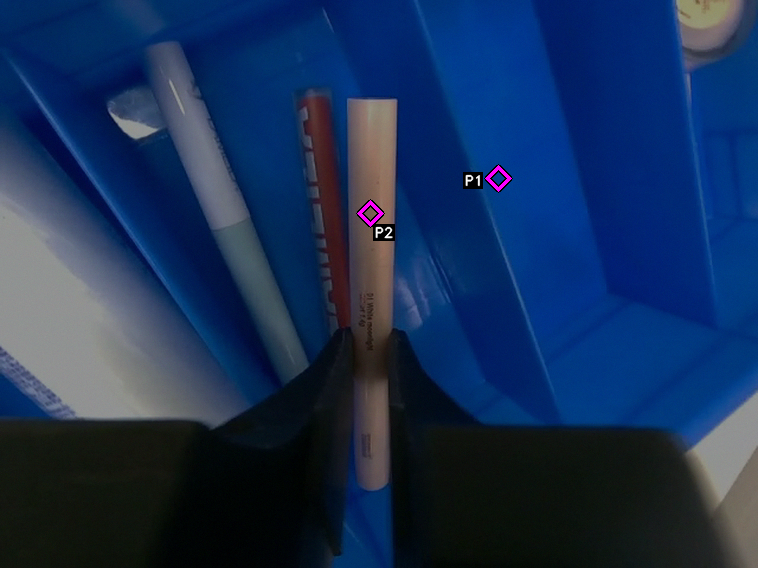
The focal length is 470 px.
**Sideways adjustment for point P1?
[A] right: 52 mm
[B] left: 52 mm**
[A] right: 52 mm

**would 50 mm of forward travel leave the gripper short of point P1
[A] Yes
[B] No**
[A] Yes

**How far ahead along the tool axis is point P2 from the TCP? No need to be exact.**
10 mm

